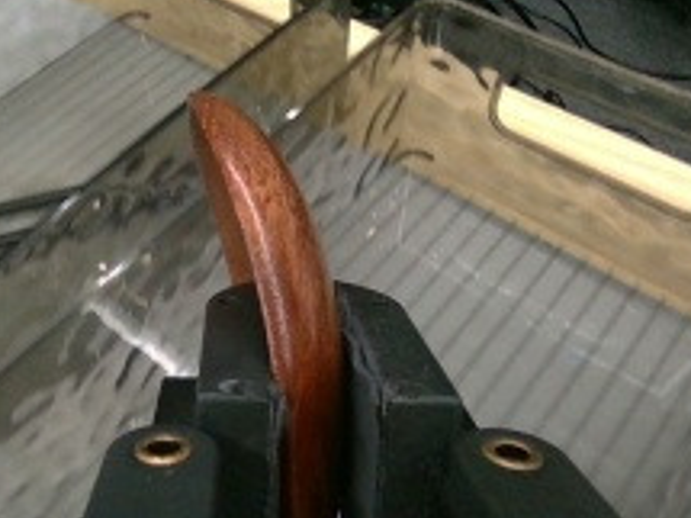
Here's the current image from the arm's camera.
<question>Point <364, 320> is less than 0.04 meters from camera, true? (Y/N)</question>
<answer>N</answer>
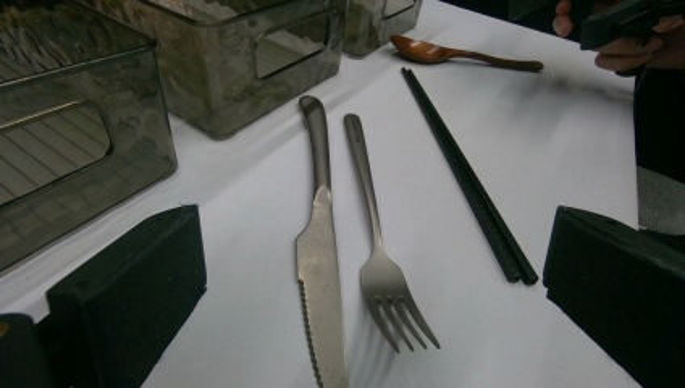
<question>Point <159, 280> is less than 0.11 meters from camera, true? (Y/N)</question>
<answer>Y</answer>
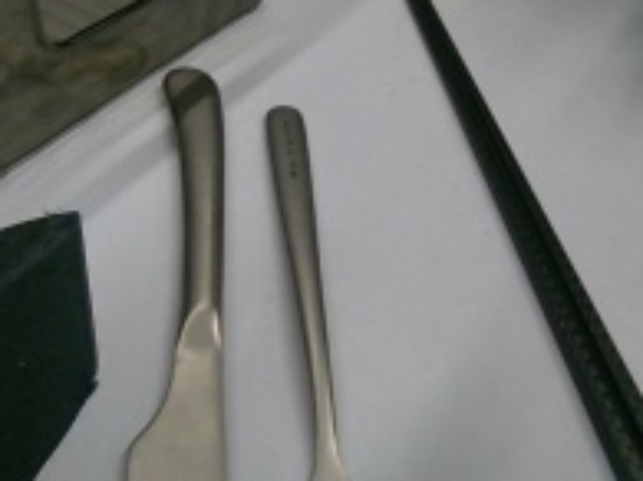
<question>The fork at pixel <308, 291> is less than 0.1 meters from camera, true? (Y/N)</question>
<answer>N</answer>
